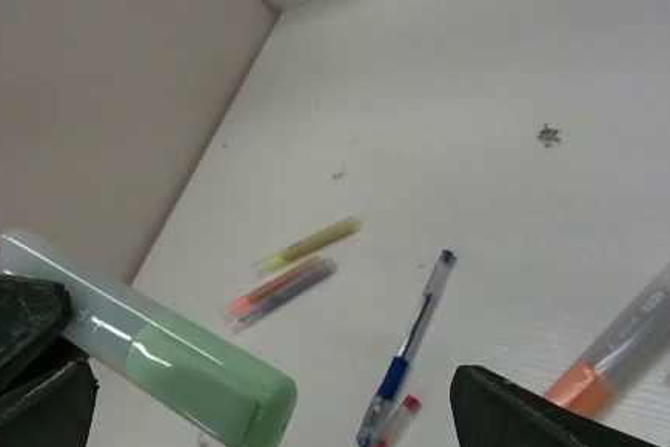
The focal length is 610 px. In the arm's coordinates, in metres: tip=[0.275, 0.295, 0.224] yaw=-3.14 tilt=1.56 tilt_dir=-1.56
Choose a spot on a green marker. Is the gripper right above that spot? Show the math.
Green marker: at (197, 373)
Spot straight below the gripper: (268, 378)
Offset right in the image ≈ -0.009 m
Offset up in the image ≈ -0.002 m
Image right, in the arm's axes = (cos(yaw), sin(yaw)) = (cos(-3.14), sin(-3.14)) = (-1.000, -0.002)
Image up, in the arm's axes = (-sin(yaw), cos(yaw)) = (0.002, -1.000)
Move = offset right · image right + offset up · image up = -0.009 · (-1.000, -0.002) + (-0.002) · (0.002, -1.000) = (0.009, 0.002) m
New position = tip + move = (0.275, 0.295) + (0.009, 0.002) = (0.284, 0.297) m
Distance to move = √(0.009² + 0.002²) = 0.009 m
Lined up (within 0.02 m)? 0.009 < 0.02, so yes
